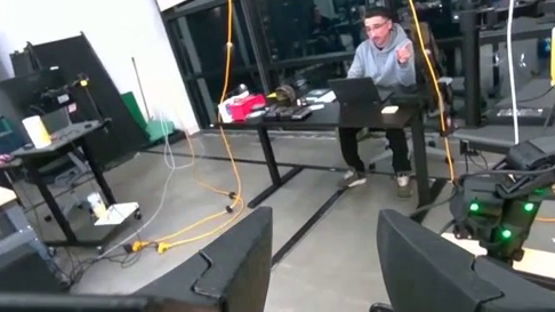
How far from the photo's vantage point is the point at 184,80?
539.3 centimetres

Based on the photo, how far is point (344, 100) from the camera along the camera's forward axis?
7.981 feet

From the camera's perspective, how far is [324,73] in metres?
3.96

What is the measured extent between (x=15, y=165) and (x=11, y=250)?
61.8 cm

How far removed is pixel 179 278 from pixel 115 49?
5.55m

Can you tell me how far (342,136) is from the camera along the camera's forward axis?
2.91m

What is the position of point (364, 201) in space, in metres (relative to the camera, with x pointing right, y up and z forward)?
(0.666, -0.348, 2.791)

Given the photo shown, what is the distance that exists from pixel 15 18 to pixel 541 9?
5.20m

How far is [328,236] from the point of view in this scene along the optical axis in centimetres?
254.2

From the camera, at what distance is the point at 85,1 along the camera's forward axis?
470.8 cm

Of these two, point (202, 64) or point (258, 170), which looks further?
point (202, 64)

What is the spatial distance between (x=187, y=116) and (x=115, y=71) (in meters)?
1.12

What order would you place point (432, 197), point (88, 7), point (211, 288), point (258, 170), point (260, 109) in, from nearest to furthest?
point (211, 288), point (432, 197), point (260, 109), point (258, 170), point (88, 7)

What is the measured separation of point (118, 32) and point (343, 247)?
4254 millimetres

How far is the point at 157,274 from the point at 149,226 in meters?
0.76

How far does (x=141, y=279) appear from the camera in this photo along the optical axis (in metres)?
2.60

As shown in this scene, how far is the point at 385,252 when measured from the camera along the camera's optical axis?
96mm

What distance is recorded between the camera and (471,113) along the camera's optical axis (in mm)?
1212

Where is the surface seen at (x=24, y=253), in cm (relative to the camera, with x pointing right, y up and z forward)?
(-159.2, -61.2, 235.6)

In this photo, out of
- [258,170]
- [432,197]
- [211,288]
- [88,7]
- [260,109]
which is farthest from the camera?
[88,7]

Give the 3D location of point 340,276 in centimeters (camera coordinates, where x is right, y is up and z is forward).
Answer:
(37.3, -70.3, 214.7)

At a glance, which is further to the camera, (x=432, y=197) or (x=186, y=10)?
(x=186, y=10)
